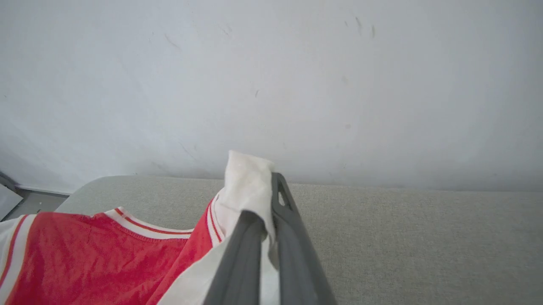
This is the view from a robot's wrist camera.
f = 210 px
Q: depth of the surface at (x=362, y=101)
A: 12.7 in
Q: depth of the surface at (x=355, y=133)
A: 14.6 in
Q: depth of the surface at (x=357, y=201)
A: 12.1 in
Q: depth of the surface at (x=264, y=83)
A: 13.5 in
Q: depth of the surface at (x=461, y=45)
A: 9.3 in
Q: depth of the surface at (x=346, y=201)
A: 12.2 in
